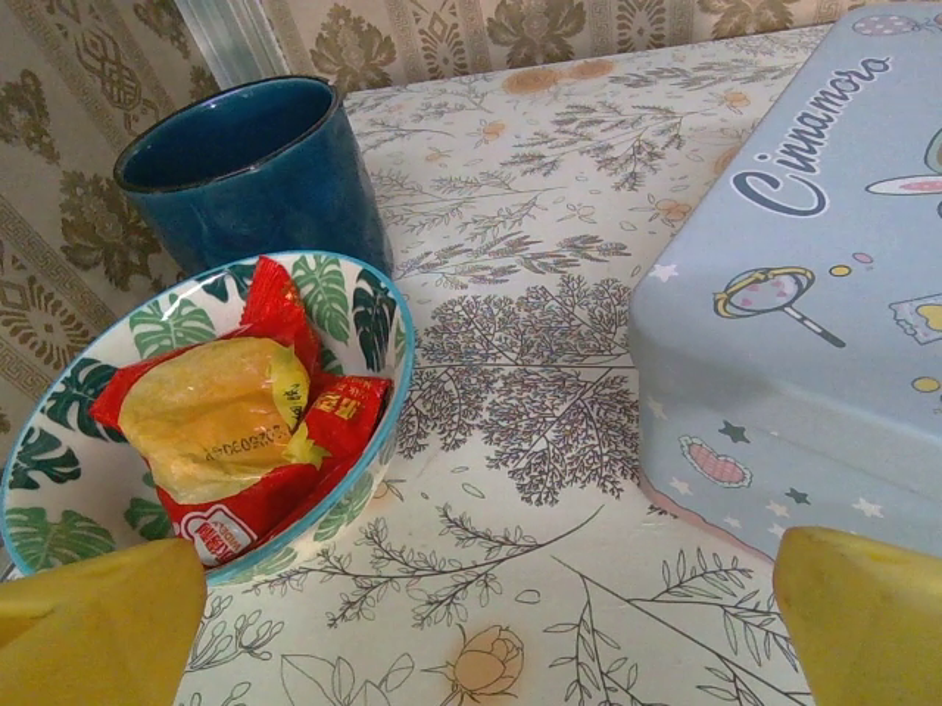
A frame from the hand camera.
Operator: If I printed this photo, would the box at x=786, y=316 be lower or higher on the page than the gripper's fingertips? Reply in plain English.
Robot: In the photo, the box at x=786, y=316 appears higher than the gripper's fingertips.
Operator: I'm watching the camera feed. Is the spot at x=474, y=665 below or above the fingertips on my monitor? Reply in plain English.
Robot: In the picture, the spot at x=474, y=665 is below the fingertips.
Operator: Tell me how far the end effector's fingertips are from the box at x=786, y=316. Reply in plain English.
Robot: From the fingertips, the distance to the box at x=786, y=316 comes to 7.6 cm.
